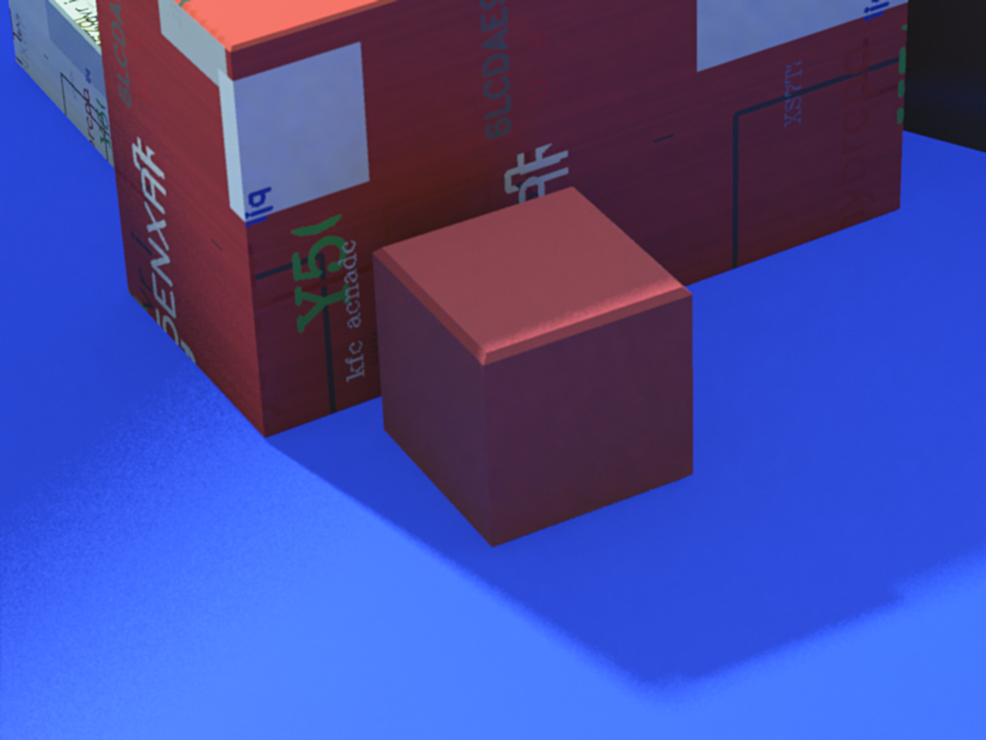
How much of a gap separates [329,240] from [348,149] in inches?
0.78

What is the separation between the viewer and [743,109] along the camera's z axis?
2.402 ft

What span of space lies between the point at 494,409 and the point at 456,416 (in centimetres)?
1.5

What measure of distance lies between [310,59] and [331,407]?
0.081 m

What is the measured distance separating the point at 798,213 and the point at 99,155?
0.165m

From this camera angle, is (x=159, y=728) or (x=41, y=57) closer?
(x=159, y=728)

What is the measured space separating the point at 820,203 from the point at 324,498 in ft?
0.455

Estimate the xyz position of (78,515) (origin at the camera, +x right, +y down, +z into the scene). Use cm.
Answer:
(-8.2, 2.9, 69.0)

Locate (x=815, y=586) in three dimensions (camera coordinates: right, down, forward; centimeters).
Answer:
(6.1, 4.1, 66.3)

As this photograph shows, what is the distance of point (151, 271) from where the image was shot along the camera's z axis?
73.6cm

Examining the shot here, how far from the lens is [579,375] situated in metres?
0.663

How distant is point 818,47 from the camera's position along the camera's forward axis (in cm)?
73.5

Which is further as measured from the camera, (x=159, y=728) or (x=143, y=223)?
(x=143, y=223)

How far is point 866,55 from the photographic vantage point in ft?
2.437

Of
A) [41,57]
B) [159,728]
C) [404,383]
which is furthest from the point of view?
[41,57]

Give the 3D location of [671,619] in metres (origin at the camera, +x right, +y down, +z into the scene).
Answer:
(0.034, 0.047, 0.656)

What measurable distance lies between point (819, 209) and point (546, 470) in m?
0.120

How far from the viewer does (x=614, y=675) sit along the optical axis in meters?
0.643

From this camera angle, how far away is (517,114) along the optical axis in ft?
2.299

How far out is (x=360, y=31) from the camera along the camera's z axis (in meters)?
0.670

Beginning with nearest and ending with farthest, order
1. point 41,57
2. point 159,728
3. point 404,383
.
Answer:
point 159,728 < point 404,383 < point 41,57

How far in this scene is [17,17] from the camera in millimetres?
828

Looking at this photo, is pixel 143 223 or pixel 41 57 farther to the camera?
pixel 41 57
